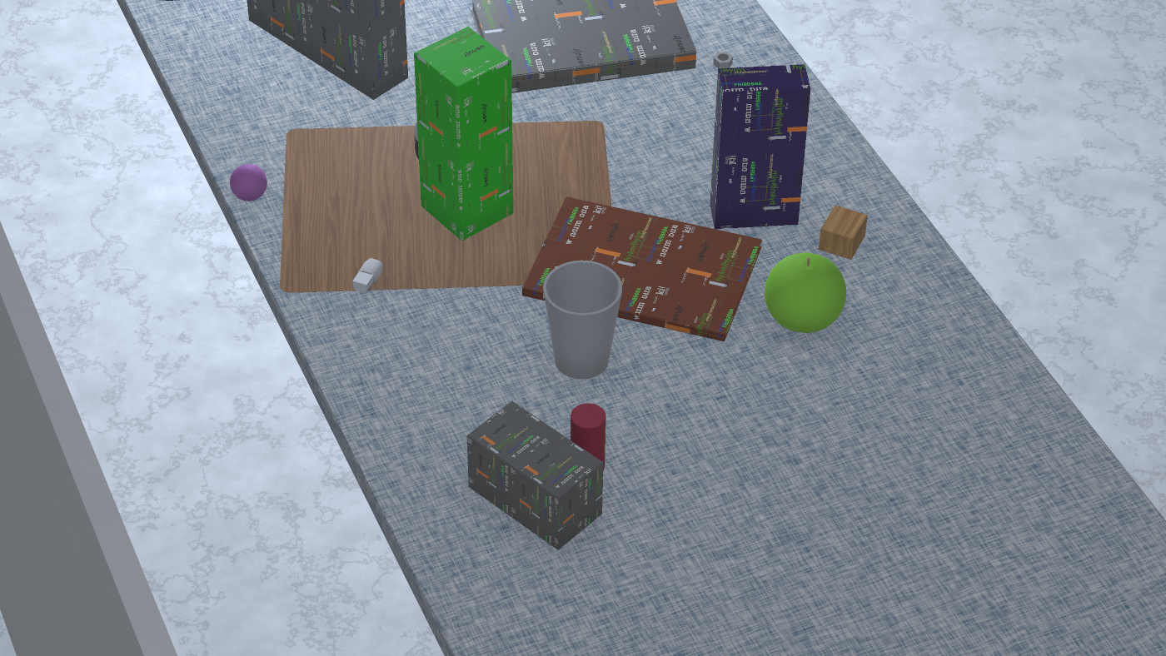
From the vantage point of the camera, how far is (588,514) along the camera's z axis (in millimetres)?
2415

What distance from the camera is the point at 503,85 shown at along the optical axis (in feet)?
8.545

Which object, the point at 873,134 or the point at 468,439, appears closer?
the point at 468,439

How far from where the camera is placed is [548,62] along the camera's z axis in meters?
2.881

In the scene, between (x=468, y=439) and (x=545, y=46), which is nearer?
(x=468, y=439)

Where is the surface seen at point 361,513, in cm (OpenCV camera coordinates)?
(-28.2, 23.6, 326.6)

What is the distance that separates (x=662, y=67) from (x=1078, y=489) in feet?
2.421

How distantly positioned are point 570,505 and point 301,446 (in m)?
1.031

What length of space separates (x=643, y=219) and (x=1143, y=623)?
0.698 m

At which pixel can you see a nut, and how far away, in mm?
(723, 60), 2926 mm

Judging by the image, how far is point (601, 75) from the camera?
2.893 metres

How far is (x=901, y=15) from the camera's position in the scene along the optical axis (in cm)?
400.8

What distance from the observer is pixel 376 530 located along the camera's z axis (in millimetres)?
3245

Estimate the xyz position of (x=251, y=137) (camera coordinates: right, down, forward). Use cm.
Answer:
(-36.6, -21.0, 282.3)

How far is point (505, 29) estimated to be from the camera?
9.591 feet

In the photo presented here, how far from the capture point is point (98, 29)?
396.4cm

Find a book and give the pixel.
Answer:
(654, 265)

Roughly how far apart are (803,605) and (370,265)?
1.993 ft

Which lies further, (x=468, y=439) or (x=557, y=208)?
(x=557, y=208)
